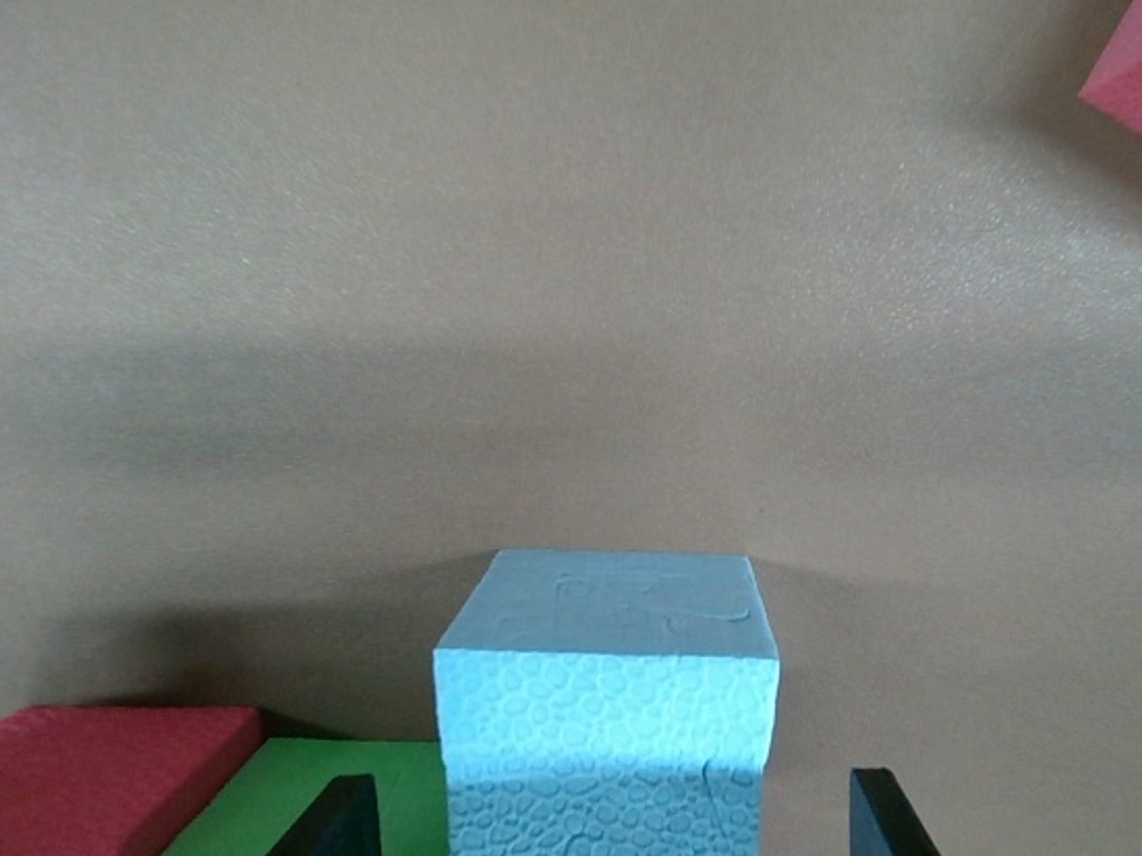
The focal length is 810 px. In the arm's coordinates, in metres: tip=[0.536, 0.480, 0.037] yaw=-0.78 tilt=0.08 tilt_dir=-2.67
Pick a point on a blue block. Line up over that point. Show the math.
Blue block: at (608, 763)
Where the gripper would land: (615, 786)
Gap right in the image ≈ 0.001 m
Gap up in the image ≈ 0.018 m
Image right, in the arm's axes = (cos(yaw), sin(yaw)) = (cos(-0.78), sin(-0.78)) = (0.711, -0.703)
Image up, in the arm's axes = (-sin(yaw), cos(yaw)) = (0.703, 0.711)
Move = gap right · image right + gap up · image up = 0.001 · (0.711, -0.703) + 0.018 · (0.703, 0.711) = (0.013, 0.012) m
New position = tip + move = (0.536, 0.480) + (0.013, 0.012) = (0.549, 0.492) m
Distance to move = √(0.013² + 0.012²) = 0.018 m
Lined up already (within 0.02 m)? 0.018 < 0.02, so yes
